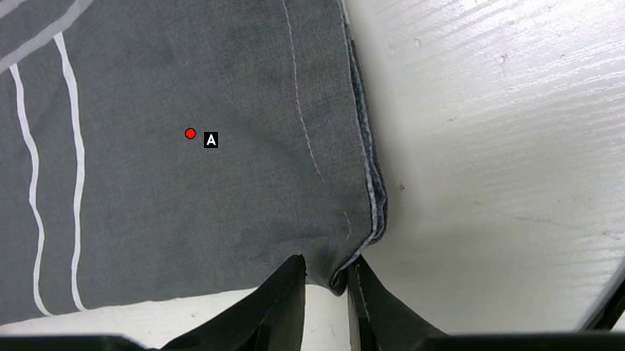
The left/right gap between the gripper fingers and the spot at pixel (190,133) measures 64 millimetres left.
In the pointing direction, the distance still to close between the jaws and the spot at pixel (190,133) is 70 millimetres.
